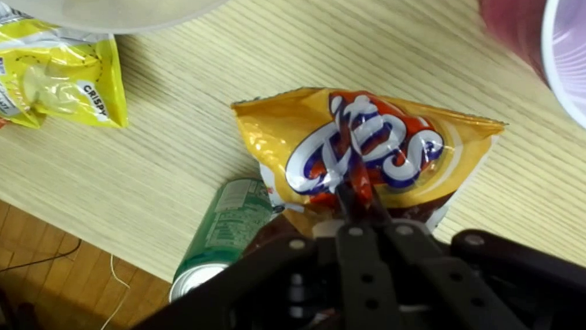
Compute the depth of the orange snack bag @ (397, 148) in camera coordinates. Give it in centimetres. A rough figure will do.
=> 15 cm.
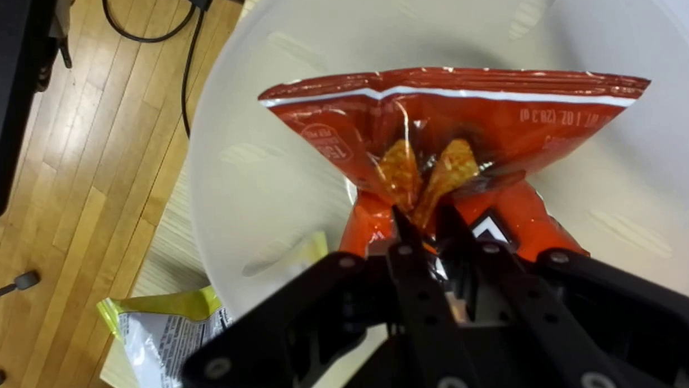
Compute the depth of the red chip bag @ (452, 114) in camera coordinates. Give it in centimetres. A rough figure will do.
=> 14 cm.
